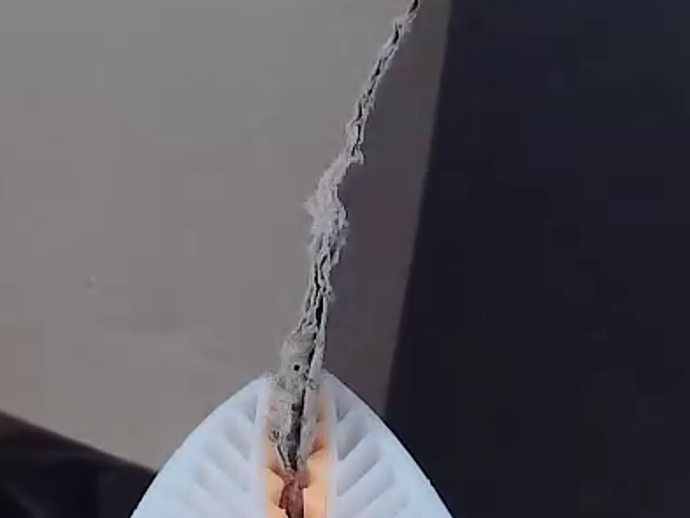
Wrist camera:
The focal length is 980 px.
<question>How far would I have to move to get from the spot at (513, 478) to the spot at (171, 425) in a straight line? Give it in centimeters. Roughly is fine. Digits only.</question>
<answer>12</answer>
<question>distance camera the spot at (513, 478)
Give it in centimeters. Roughly is fine. Digits only.</question>
<answer>28</answer>
<question>Can you tell how far the spot at (171, 425) is from the camera? Give it in centimeters. Roughly is fine. Digits only.</question>
<answer>20</answer>
<question>How far apart, point to point, are the spot at (271, 432) and the spot at (139, 315)? Give it in centimeters. Roughly is fine. Digits only.</question>
<answer>7</answer>
